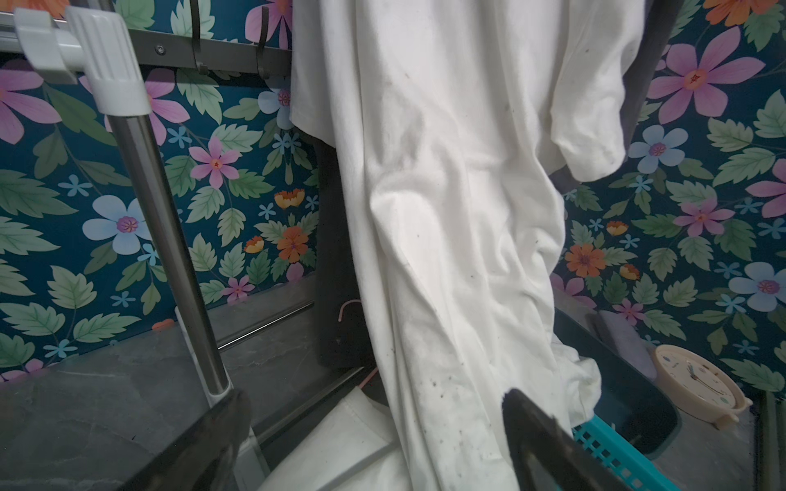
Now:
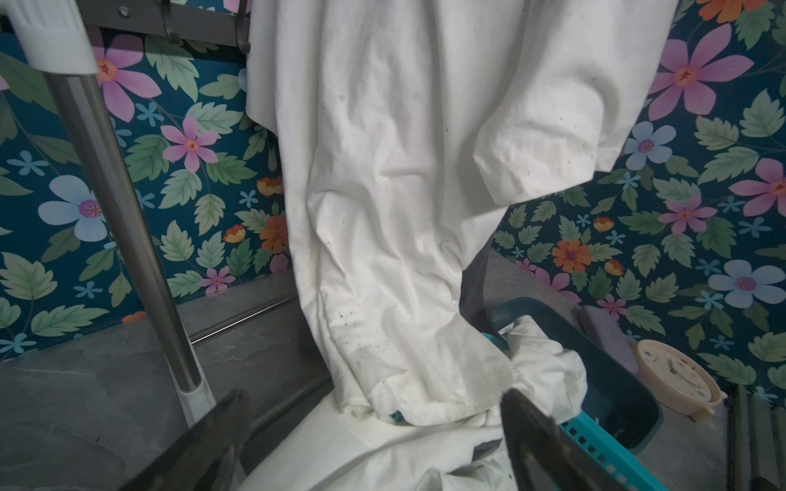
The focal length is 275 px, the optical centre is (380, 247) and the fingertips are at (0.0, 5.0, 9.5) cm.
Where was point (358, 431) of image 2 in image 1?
[374, 431]
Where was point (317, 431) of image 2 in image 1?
[335, 431]
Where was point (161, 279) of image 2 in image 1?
[195, 287]
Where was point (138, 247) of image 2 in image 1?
[177, 257]
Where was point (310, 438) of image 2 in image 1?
[329, 438]
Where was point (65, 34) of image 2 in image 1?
[128, 83]
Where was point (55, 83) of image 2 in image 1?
[116, 123]
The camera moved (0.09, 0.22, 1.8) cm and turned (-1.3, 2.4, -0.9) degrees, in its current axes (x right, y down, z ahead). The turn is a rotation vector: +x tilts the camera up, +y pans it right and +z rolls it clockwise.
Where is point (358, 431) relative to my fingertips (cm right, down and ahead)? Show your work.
Match in image 1: (374, 431)
Lens distortion: small
With the camera's turn undone = (374, 431) rotated by (1.3, -2.4, 0.9) degrees = (360, 422)
Parallax in y = 422 - 431 = -9 px, too small to triangulate
Depth ≈ 26.8 cm
Right of the camera ≈ -2.1 cm
Down from the camera ≈ 16.9 cm
From the fingertips = (right, down, depth) - fingertips = (-2.1, 16.9, 26.8) - (0.0, 5.0, 9.5) = (-2.1, 11.9, 17.3) cm
Is that point where the fingertips would close? no
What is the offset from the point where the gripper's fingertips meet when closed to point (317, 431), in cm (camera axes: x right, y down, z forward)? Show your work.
Match in image 1: (335, 431)
Lens distortion: small
With the camera's turn undone = (335, 431) rotated by (1.3, -2.4, 0.9) degrees = (321, 423)
Parallax in y = 423 - 431 = -8 px, too small to triangulate
Depth ≈ 25.9 cm
Right of the camera ≈ -5.9 cm
Down from the camera ≈ 16.3 cm
From the fingertips = (right, down, depth) - fingertips = (-5.9, 16.3, 25.9) - (0.0, 5.0, 9.5) = (-5.9, 11.3, 16.4) cm
Is that point where the fingertips would close? no
